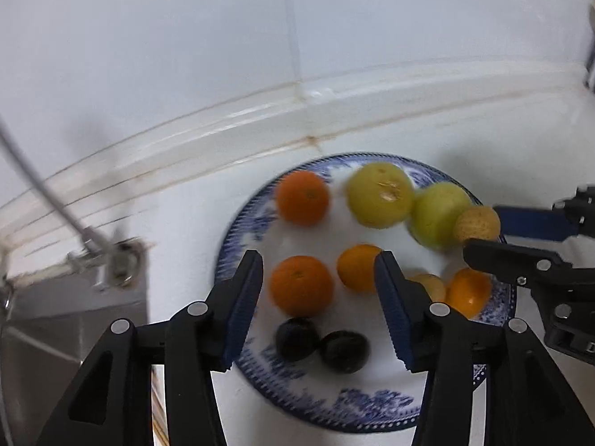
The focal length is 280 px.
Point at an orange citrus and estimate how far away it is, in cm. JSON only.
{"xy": [358, 268], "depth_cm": 15.1}
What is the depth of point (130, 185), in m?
0.232
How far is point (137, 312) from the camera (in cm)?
17.1
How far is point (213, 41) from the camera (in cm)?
18.6
